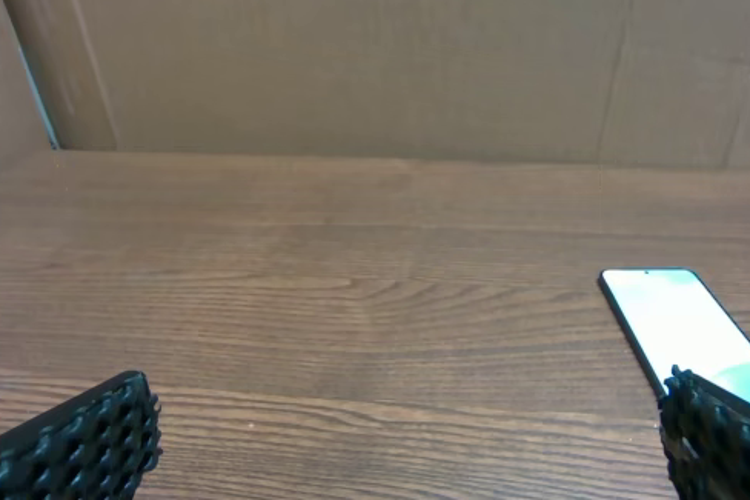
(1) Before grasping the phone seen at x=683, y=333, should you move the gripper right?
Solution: Yes
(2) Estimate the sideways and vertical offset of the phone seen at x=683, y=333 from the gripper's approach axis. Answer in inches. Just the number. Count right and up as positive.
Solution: (7.7, -5.6)
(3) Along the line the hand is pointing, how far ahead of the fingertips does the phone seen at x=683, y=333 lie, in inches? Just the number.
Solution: 7.8
